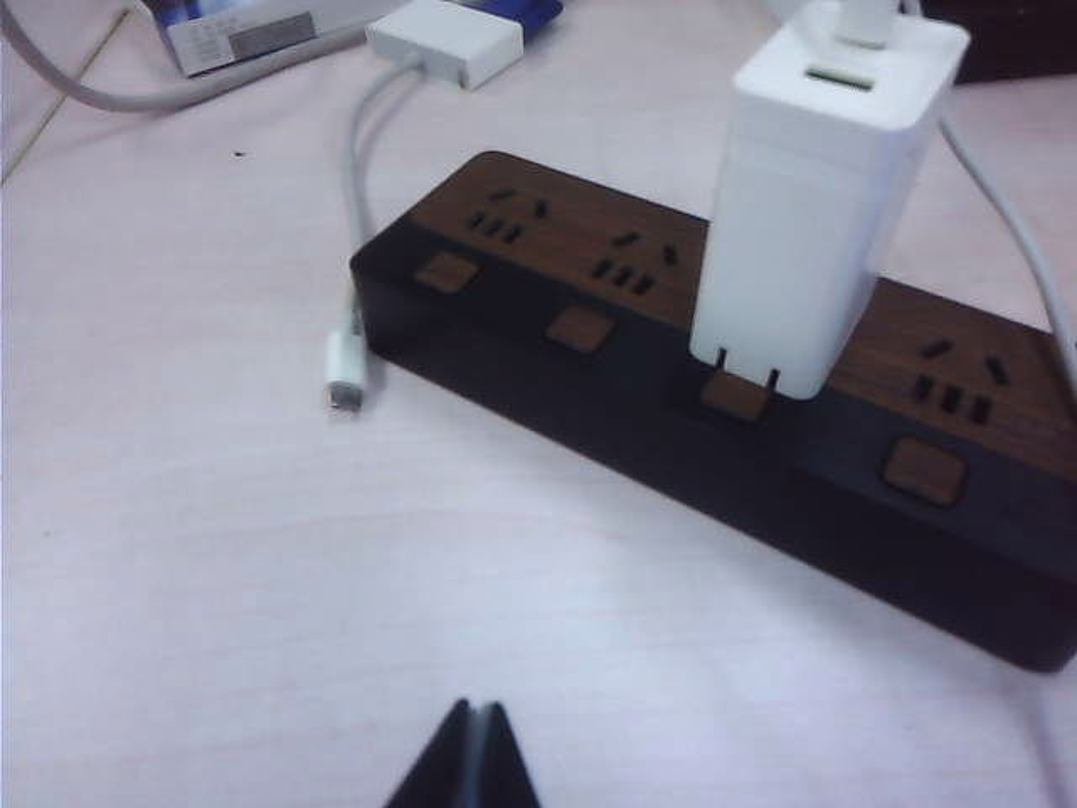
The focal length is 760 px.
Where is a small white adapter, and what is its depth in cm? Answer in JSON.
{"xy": [835, 116], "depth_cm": 12.9}
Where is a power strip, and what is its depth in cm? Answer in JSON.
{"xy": [532, 287], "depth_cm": 20.3}
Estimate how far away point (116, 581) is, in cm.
18.5
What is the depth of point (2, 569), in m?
0.187
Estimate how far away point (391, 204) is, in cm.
28.2
